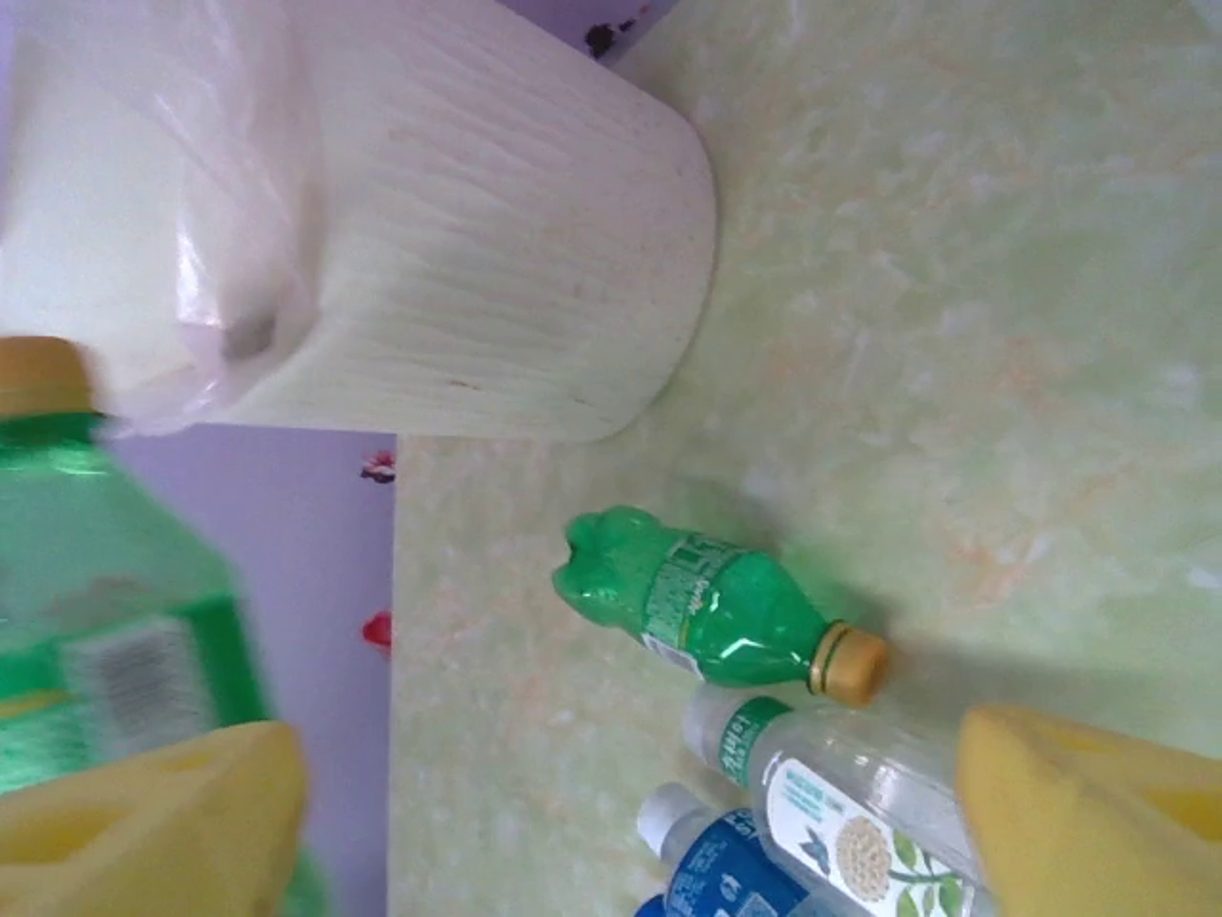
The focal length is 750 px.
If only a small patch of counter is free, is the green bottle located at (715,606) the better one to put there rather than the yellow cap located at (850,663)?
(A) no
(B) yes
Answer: A
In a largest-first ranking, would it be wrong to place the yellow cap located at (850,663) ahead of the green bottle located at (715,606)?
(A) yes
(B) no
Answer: A
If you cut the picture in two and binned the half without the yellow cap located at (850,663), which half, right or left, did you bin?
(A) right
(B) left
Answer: B
